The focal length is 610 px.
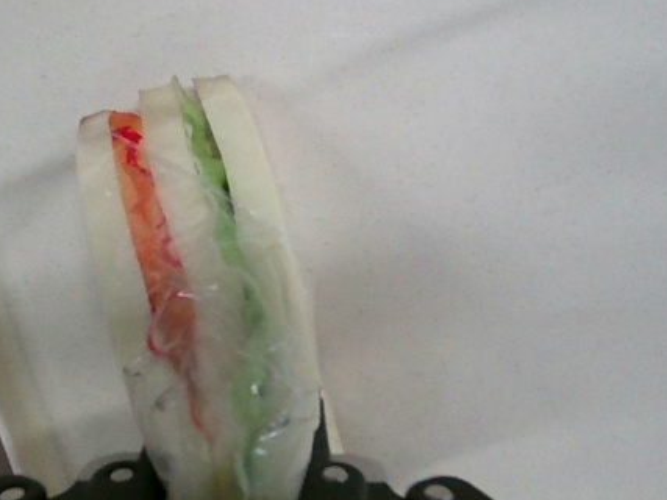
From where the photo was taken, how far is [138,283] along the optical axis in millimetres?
133

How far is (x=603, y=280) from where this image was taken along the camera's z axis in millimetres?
197

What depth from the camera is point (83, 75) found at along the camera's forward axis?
17.9 cm

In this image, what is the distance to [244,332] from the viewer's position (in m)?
0.126

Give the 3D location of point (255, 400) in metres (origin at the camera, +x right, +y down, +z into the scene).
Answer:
(-0.016, 0.030, 0.121)

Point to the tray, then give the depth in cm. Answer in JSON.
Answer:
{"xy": [538, 163], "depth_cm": 19.0}

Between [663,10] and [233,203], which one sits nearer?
[233,203]

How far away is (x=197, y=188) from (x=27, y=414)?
11.5cm

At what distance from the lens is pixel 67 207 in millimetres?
186

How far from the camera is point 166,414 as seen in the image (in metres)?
0.119

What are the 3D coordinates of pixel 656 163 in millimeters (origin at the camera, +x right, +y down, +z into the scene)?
(98, -27, 191)

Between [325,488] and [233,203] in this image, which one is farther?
[233,203]

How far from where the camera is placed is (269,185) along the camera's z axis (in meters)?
0.146

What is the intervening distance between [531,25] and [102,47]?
5.10 inches

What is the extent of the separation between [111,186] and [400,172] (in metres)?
0.088

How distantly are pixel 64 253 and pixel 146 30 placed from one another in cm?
7.5

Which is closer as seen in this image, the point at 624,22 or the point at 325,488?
the point at 325,488

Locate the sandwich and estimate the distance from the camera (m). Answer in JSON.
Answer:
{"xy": [199, 303], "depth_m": 0.126}

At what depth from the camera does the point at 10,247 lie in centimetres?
18.7
